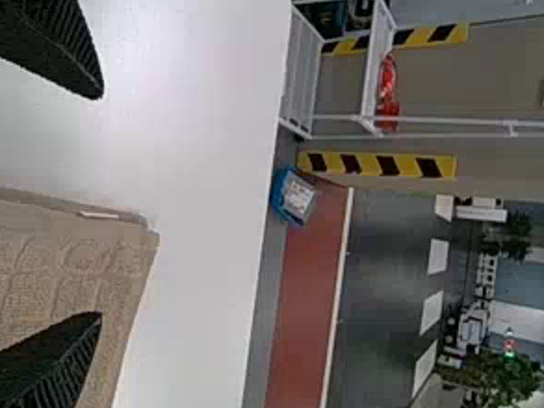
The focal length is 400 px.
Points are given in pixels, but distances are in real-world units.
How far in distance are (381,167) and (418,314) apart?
4.479 m

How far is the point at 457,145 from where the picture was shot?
1774 mm

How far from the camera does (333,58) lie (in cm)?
213.2

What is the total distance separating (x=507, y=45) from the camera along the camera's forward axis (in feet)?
5.658

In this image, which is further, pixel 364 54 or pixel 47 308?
pixel 364 54

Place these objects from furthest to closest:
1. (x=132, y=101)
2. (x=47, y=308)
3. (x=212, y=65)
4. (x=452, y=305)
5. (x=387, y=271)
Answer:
(x=452, y=305)
(x=387, y=271)
(x=212, y=65)
(x=132, y=101)
(x=47, y=308)

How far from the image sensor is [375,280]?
3.798 meters

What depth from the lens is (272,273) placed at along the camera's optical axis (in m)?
2.096

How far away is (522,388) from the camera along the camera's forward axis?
24.773 feet

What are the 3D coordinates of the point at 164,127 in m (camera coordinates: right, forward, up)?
(-0.086, 0.318, 0.061)

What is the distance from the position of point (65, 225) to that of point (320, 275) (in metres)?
2.515

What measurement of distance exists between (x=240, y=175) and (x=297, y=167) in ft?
5.965

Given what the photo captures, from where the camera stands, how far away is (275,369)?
2.259 meters

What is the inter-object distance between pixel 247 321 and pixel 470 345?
9.307m

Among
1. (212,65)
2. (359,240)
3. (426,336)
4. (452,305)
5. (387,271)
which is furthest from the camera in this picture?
(452,305)

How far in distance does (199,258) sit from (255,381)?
189.1 cm

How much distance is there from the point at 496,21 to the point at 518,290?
1277.5 cm

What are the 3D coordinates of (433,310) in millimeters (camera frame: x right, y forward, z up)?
(2772, 6925, -1836)

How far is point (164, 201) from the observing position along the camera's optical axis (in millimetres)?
324

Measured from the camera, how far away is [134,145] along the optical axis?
0.296 m

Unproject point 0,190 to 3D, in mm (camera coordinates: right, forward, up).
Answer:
(-149, 217, 8)

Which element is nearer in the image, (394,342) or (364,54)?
(364,54)

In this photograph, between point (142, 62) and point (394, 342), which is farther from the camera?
point (394, 342)
